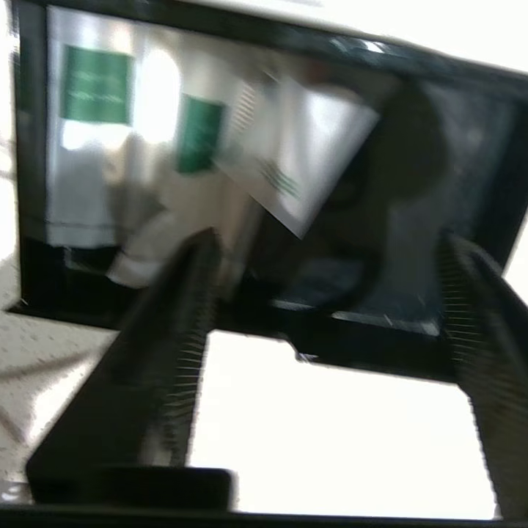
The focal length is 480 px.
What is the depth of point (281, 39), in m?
0.158
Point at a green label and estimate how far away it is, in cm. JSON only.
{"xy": [95, 75], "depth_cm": 19.2}
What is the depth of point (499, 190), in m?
0.216
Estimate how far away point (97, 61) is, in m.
0.190
